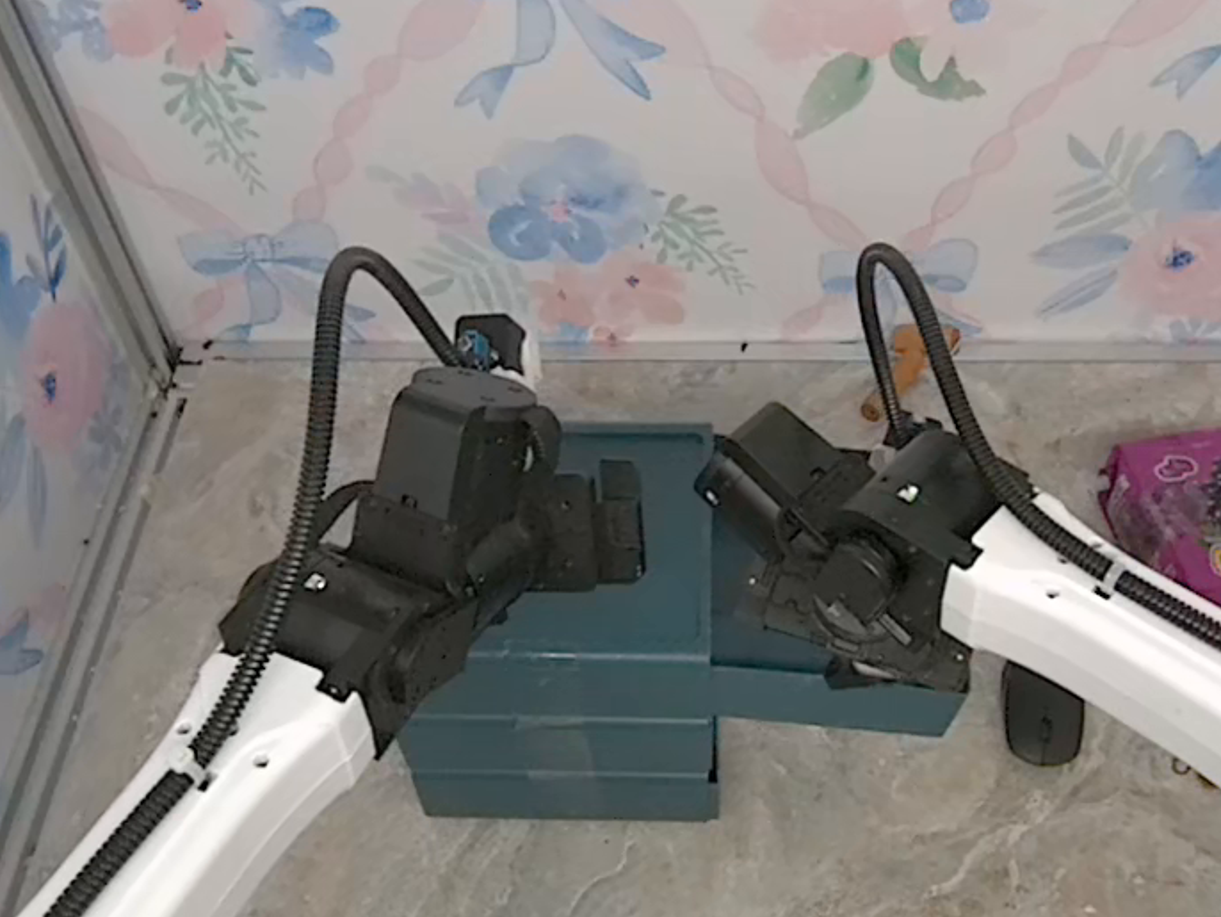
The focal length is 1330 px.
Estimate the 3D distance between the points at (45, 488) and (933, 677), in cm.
75.6
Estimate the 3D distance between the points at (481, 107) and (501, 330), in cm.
46.1
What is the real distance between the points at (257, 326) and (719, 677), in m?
0.696
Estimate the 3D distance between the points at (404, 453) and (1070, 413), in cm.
77.5
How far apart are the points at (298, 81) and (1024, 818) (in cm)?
79.2
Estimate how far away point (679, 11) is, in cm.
101.8
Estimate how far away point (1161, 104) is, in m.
1.072
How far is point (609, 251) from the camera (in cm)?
119.4
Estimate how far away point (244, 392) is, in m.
1.213
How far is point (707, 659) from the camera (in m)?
0.770
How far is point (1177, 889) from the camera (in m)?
0.918
